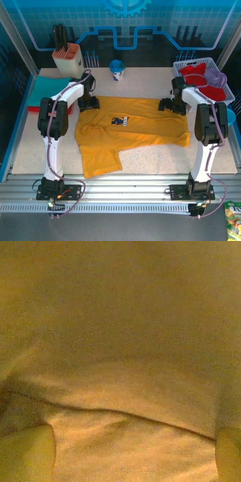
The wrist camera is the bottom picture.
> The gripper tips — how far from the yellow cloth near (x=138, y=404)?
That's about 1.3 centimetres.
